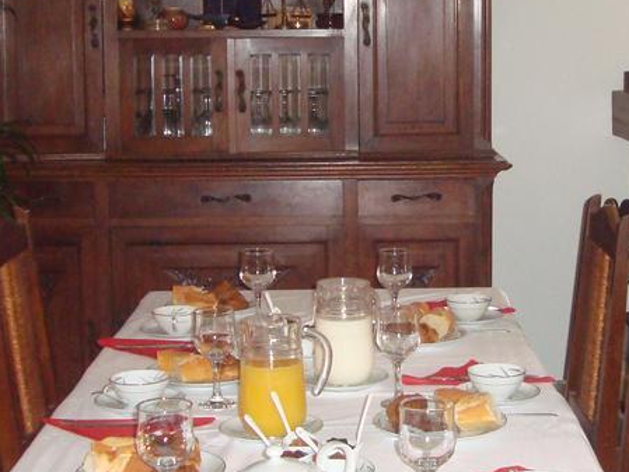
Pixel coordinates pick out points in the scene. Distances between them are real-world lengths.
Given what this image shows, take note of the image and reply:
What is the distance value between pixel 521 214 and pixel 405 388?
2256mm

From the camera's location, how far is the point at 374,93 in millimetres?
3949

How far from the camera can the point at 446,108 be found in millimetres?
3945

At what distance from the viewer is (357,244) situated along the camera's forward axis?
3952mm

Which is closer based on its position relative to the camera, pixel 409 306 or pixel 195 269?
pixel 409 306

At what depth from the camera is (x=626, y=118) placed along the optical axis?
412cm

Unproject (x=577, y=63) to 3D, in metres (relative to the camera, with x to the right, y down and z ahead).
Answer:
(0.87, -0.57, 4.34)

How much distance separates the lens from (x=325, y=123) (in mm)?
4113

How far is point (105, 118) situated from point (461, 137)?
1.06m

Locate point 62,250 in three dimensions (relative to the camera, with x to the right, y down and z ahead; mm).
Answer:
(-746, 39, 4039)

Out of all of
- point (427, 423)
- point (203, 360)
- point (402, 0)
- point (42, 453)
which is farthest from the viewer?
point (402, 0)

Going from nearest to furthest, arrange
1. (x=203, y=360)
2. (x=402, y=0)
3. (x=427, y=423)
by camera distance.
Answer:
(x=427, y=423) → (x=203, y=360) → (x=402, y=0)

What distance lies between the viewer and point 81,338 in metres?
4.06

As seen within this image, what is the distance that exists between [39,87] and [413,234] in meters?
1.20

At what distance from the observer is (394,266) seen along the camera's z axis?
2.67m

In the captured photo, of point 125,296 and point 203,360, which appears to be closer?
point 203,360

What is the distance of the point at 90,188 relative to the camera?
399cm

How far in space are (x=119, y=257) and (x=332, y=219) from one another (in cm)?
64

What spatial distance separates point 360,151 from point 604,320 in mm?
1363

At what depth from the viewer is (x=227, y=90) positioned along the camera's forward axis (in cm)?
409

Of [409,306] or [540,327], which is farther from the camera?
[540,327]

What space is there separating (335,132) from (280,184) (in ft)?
0.80

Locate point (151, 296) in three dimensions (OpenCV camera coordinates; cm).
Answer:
(-38, 14, 316)
